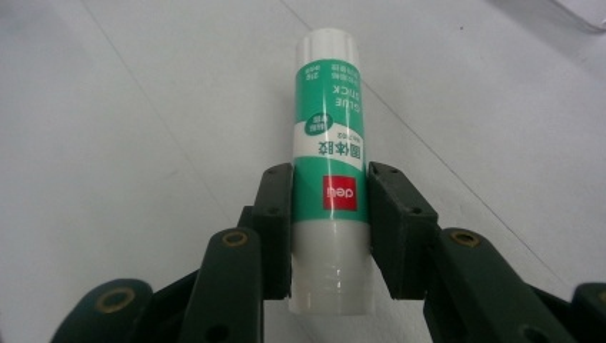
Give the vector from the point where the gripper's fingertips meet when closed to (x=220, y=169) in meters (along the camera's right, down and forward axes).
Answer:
(-0.048, -0.007, 0.035)

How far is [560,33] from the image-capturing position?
153 mm

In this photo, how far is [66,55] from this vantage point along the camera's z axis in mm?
176

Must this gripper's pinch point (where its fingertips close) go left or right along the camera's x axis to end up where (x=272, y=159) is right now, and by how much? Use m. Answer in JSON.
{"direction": "left", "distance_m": 0.023}

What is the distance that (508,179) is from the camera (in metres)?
0.134

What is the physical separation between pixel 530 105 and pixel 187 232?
16.8cm

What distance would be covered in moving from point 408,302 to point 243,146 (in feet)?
0.324

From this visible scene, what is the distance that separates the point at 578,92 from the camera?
0.470 ft

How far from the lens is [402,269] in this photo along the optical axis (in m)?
0.072

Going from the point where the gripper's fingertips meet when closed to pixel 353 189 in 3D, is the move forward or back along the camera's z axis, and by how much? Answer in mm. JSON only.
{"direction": "back", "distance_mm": 27}

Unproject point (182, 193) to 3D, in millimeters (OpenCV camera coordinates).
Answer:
(-56, 11, 146)

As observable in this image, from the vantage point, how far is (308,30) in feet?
0.549

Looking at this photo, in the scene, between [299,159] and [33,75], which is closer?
[299,159]

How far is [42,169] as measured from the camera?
15.6cm

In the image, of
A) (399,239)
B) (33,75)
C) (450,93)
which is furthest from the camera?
(33,75)

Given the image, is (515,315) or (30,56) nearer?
(515,315)

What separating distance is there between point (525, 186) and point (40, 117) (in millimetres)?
241

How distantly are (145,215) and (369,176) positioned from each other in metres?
0.109

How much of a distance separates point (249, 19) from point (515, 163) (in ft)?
0.501

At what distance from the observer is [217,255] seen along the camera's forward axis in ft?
0.206

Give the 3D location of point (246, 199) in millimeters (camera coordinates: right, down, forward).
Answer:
(-25, 13, 142)

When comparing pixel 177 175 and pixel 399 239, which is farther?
pixel 177 175

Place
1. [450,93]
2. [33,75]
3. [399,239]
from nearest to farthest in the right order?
[399,239] → [450,93] → [33,75]

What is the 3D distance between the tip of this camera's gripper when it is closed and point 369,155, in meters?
0.040

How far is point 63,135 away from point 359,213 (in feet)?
0.533

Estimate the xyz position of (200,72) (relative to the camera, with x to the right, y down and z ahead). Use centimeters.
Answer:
(-5.4, -5.3, 16.5)

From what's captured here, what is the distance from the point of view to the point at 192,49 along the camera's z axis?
0.559 feet
